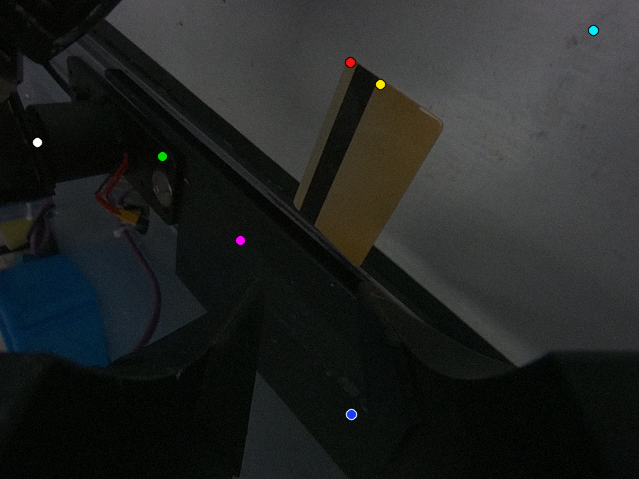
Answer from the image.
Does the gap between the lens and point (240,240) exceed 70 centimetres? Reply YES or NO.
NO
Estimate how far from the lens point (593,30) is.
11.2 centimetres
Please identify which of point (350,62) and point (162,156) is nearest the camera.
point (350,62)
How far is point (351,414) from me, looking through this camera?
24.5 centimetres
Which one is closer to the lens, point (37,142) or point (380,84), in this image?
point (380,84)
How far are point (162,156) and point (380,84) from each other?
19.9 centimetres
